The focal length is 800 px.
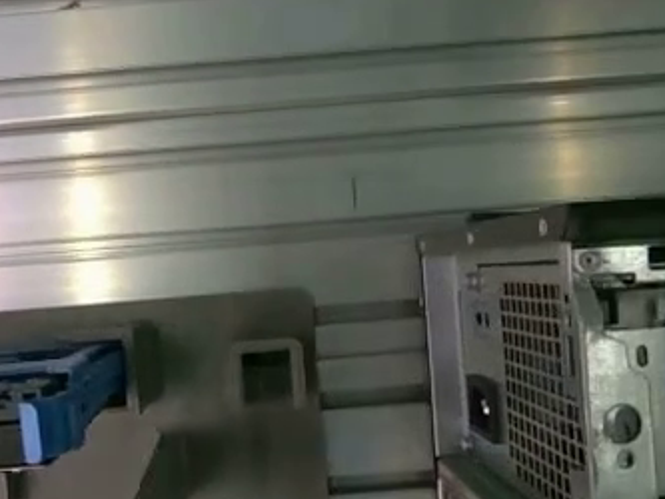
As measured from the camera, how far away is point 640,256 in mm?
218

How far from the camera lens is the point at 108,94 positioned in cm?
36.7

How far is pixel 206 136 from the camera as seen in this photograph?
372mm

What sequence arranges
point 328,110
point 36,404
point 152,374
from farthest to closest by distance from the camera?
point 328,110 → point 152,374 → point 36,404

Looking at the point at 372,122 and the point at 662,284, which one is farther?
the point at 372,122

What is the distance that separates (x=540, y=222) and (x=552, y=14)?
0.656ft

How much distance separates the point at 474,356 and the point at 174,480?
14.1 cm

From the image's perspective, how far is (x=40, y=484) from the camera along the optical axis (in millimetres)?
346

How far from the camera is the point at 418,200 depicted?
1.260 feet

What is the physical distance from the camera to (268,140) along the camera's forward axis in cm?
37.6

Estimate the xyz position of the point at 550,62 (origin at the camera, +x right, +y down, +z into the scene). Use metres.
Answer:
(0.102, -0.089, 0.394)

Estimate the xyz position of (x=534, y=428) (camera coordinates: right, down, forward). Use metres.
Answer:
(0.069, 0.062, 0.290)

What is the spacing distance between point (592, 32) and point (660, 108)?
48 mm

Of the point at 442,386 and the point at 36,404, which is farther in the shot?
the point at 442,386

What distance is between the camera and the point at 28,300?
14.11 inches

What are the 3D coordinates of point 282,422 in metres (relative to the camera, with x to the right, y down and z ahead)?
(-0.024, 0.079, 0.366)

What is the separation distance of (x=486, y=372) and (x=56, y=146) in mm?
218

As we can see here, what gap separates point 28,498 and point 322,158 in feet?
0.68

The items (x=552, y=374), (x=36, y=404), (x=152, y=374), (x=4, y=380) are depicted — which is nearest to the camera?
(x=36, y=404)

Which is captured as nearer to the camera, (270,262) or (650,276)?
(650,276)

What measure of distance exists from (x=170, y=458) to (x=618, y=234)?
222 millimetres

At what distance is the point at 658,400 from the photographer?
0.21m

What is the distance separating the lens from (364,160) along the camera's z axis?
38.1 cm
